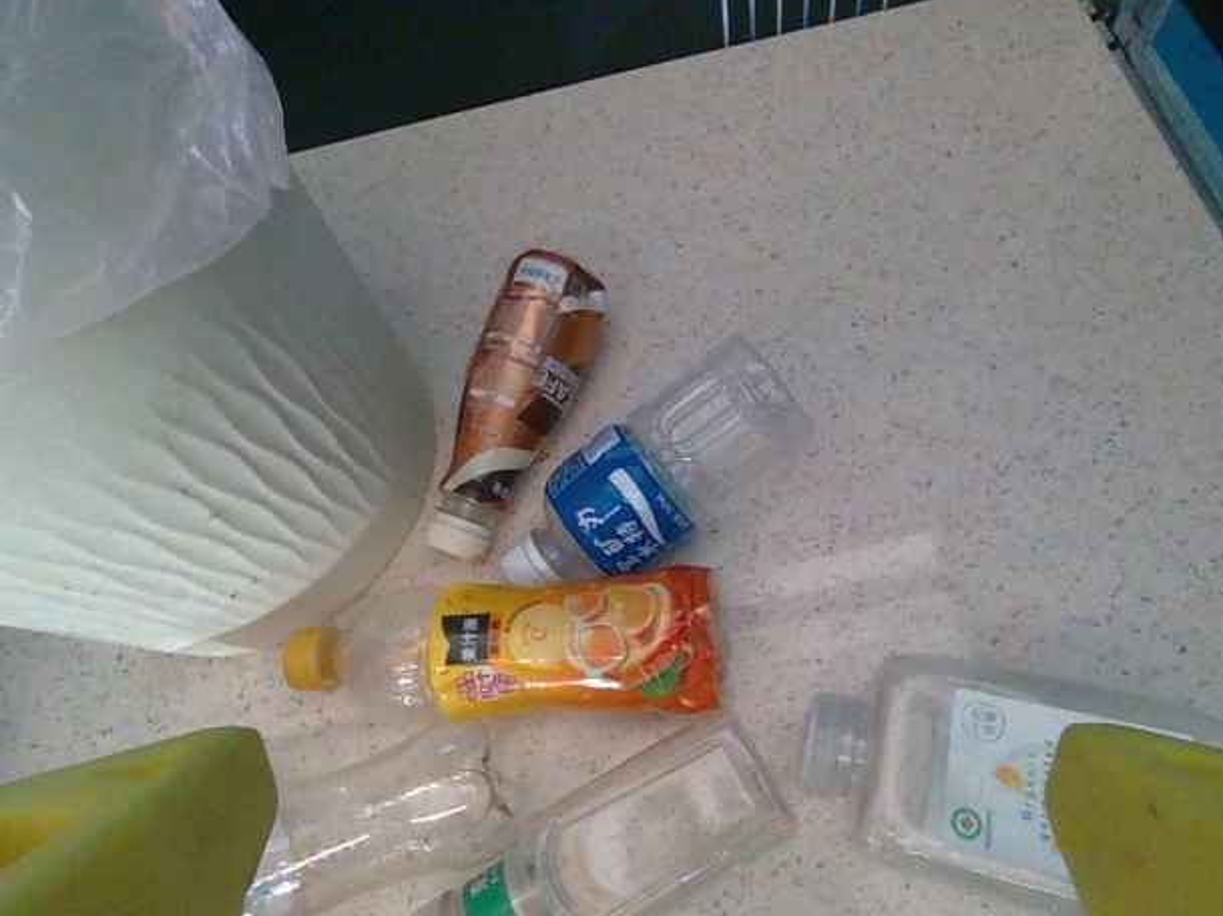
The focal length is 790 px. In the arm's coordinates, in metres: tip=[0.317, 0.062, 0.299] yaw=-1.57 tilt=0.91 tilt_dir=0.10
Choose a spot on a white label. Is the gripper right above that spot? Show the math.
White label: pixel (1001, 748)
Where the gripper would land: (735, 819)
Gap right in the image ~ 0.103 m
Gap up in the image ~ 0.024 m
Image right, in the arm's axes = (cos(yaw), sin(yaw)) = (cos(-1.57), sin(-1.57)) = (0.001, -1.000)
Image up, in the arm's axes = (-sin(yaw), cos(yaw)) = (1.000, 0.001)
Move = gap right * image right + gap up * image up = 0.103 * (0.001, -1.000) + 0.024 * (1.000, 0.001) = (0.024, -0.103) m
Goal = tip + move = (0.317, 0.062) + (0.024, -0.103) = (0.341, -0.041) m
Length of the move = sqrt(0.024**2 + (-0.103)**2) = 0.106 m
Lined up (within 0.02 m)? 0.106 >= 0.02, so no
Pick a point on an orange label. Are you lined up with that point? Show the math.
Orange label: pixel (623, 641)
Where the gripper would land: (735, 819)
Gap right in the image ~ -0.042 m
Gap up in the image ~ 0.069 m
Image right, in the arm's axes = (cos(yaw), sin(yaw)) = (cos(-1.57), sin(-1.57)) = (0.001, -1.000)
Image up, in the arm's axes = (-sin(yaw), cos(yaw)) = (1.000, 0.001)
Move = gap right * image right + gap up * image up = -0.042 * (0.001, -1.000) + 0.069 * (1.000, 0.001) = (0.069, 0.042) m
Goal = tip + move = (0.317, 0.062) + (0.069, 0.042) = (0.386, 0.104) m
Length of the move = sqrt(0.069**2 + 0.042**2) = 0.081 m
Lined up (within 0.02 m)? 0.081 >= 0.02, so no
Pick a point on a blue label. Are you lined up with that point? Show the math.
Blue label: pixel (605, 495)
Where the gripper would land: (735, 819)
Gap right in the image ~ -0.051 m
Gap up in the image ~ 0.136 m
Image right, in the arm's axes = (cos(yaw), sin(yaw)) = (cos(-1.57), sin(-1.57)) = (0.001, -1.000)
Image up, in the arm's axes = (-sin(yaw), cos(yaw)) = (1.000, 0.001)
Move = gap right * image right + gap up * image up = -0.051 * (0.001, -1.000) + 0.136 * (1.000, 0.001) = (0.136, 0.051) m
Goal = tip + move = (0.317, 0.062) + (0.136, 0.051) = (0.453, 0.113) m
Length of the move = sqrt(0.136**2 + 0.051**2) = 0.145 m
Lined up (within 0.02 m)? 0.145 >= 0.02, so no
